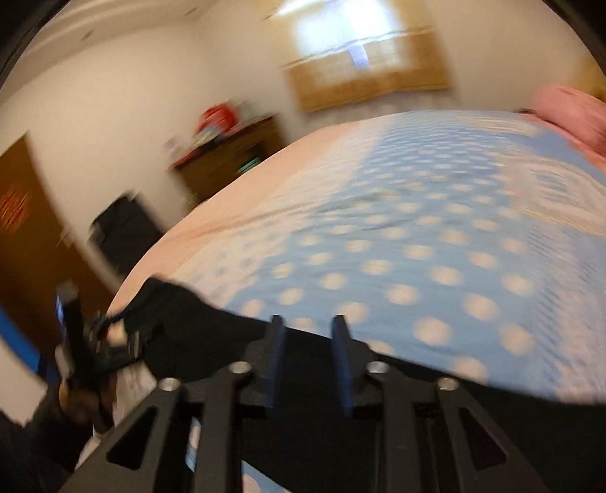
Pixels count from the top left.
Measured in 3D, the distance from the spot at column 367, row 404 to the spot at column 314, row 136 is 1.4 meters.
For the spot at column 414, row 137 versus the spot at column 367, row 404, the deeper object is the spot at column 414, row 137.
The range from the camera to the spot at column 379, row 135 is 0.8 meters.
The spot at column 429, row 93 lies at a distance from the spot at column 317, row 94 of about 1.1 meters.
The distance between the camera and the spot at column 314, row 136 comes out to 1.3 meters.
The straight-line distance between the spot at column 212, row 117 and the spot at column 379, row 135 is 2.0 meters.
